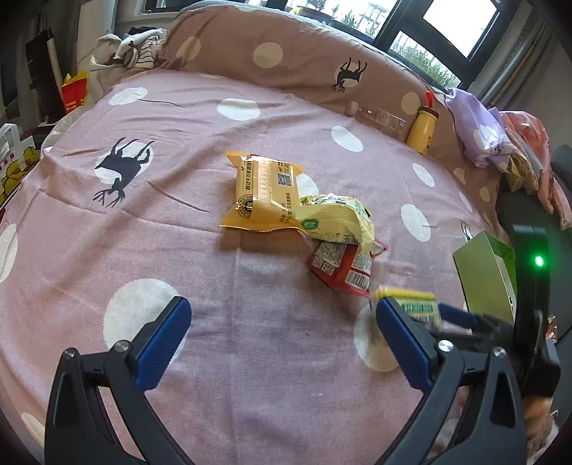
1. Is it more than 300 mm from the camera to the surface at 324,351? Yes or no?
No
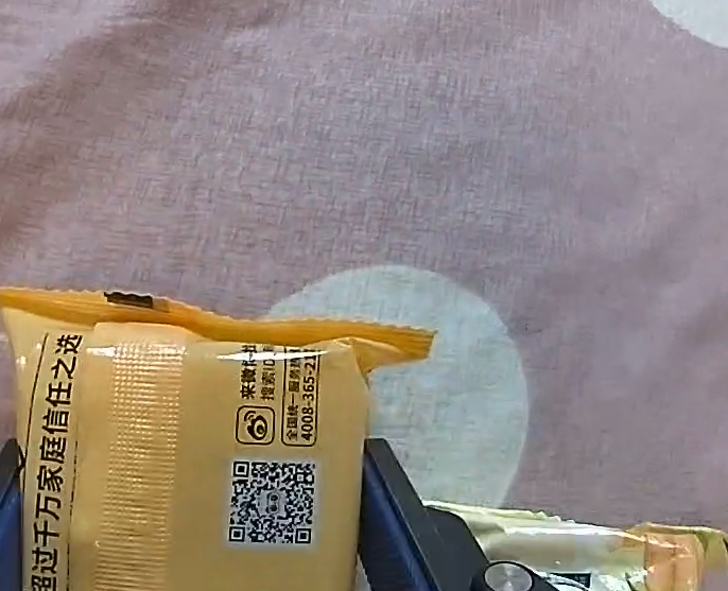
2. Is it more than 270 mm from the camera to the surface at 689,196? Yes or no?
No
